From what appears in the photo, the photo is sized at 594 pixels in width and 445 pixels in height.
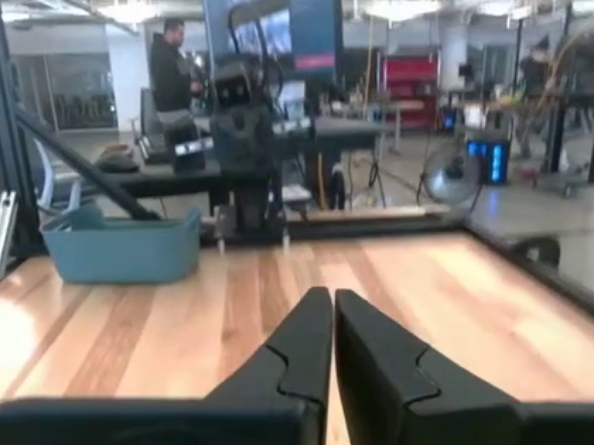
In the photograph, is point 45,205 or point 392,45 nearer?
point 45,205

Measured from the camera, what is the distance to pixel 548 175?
4230mm

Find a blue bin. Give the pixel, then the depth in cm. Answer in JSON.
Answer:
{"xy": [119, 245], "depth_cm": 60.3}

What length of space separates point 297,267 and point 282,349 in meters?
0.594

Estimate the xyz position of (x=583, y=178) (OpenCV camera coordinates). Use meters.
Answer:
(2.524, -0.386, 4.115)

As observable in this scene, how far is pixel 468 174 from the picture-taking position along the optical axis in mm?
3602

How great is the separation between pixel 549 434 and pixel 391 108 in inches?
189.00

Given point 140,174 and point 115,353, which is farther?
point 140,174

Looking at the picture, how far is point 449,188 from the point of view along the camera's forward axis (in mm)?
3623

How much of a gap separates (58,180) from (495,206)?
3.621 meters

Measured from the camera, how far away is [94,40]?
4.129 m

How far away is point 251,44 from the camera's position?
1.160m

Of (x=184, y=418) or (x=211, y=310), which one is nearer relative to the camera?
(x=184, y=418)

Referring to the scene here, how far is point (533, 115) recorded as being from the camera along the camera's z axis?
13.269ft

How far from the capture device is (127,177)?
100.3 cm

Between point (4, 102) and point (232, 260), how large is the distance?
0.398 meters

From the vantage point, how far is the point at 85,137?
416.1 centimetres

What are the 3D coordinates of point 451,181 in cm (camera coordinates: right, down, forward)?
(119.5, -31.6, 361.1)
